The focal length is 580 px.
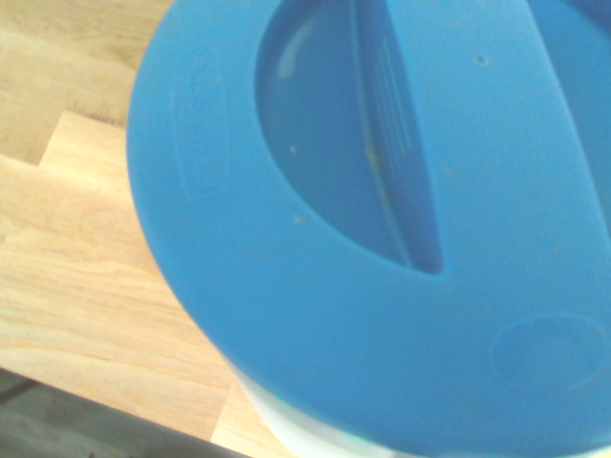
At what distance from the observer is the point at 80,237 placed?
0.443 m

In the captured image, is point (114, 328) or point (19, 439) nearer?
point (114, 328)

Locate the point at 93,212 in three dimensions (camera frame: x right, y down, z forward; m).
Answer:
(-0.164, -0.009, 0.447)

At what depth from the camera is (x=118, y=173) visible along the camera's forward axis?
453 millimetres

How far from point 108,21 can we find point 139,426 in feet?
3.066

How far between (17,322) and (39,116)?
0.163m

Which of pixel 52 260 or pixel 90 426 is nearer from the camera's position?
pixel 52 260

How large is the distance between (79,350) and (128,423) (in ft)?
2.810

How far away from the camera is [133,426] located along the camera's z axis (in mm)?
1192

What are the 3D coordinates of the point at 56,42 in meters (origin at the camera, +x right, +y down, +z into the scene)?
(-0.205, -0.149, 0.481)

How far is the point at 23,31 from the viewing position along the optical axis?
1.586 feet

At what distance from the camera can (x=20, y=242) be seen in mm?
442

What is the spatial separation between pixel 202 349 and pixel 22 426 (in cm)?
96.9

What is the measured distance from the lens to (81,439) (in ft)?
3.892

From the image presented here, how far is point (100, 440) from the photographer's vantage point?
46.66 inches

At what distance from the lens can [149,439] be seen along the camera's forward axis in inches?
46.50
